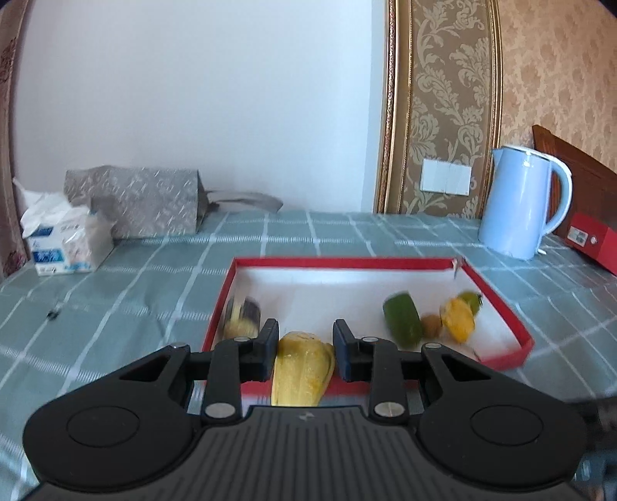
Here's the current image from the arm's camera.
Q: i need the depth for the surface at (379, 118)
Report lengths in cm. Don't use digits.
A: sixty-six centimetres
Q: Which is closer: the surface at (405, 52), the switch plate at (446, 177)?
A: the surface at (405, 52)
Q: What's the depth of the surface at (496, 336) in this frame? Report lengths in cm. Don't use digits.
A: twenty-seven centimetres
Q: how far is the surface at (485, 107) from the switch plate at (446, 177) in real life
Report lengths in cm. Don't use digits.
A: twenty-seven centimetres
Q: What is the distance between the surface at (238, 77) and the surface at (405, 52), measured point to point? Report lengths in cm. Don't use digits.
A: forty-four centimetres
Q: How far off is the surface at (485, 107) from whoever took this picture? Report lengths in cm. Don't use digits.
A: sixty-six centimetres
